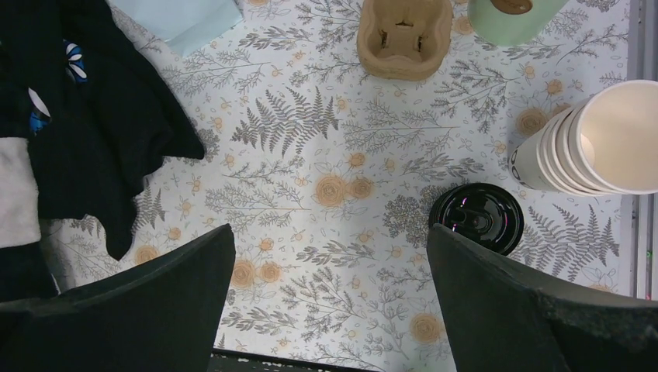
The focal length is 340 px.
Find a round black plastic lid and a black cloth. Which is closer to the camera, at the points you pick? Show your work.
Round black plastic lid: at (478, 209), depth ≈ 38.0 cm
Black cloth: at (110, 123), depth ≈ 47.4 cm
Depths: 38.0 < 47.4
Closer: round black plastic lid
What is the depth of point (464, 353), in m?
0.108
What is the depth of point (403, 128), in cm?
45.8
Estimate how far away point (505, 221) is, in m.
0.371
